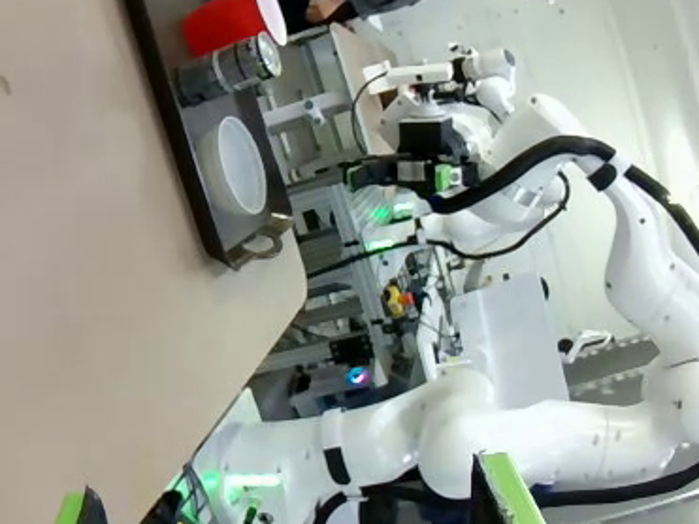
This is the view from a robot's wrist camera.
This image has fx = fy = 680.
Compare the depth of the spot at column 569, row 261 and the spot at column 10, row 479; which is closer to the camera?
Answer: the spot at column 10, row 479
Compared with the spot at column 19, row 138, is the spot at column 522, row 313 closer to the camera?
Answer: no
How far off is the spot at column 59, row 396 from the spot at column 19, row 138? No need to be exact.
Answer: 224 mm
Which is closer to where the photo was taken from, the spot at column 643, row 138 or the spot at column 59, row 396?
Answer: the spot at column 59, row 396
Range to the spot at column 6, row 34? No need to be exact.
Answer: 534 mm
